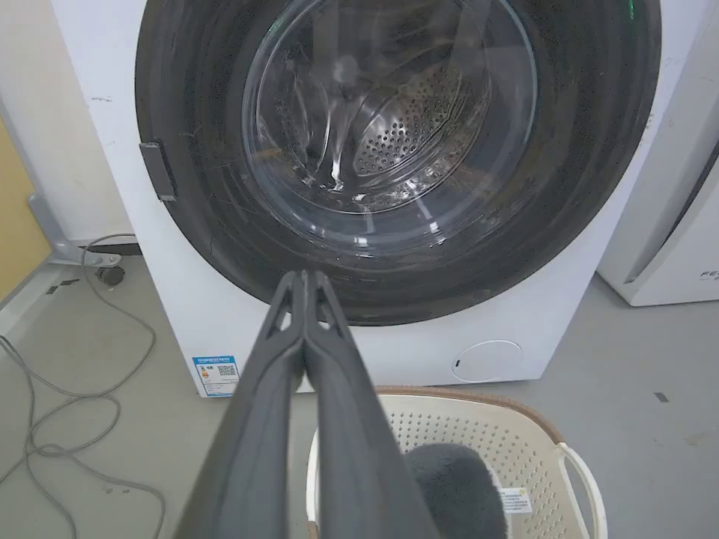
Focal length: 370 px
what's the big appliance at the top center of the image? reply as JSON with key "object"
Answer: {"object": "front-loading washing machine"}
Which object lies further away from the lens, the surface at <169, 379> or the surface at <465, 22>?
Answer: The surface at <169, 379>.
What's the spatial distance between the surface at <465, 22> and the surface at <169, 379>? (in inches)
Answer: 29 inches.
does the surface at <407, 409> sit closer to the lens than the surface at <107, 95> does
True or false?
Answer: False.
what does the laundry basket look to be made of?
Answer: Perforated plastic
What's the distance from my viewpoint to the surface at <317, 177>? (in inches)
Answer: 18 inches.
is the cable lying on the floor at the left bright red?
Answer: No, the cable on the floor at the left is grey.
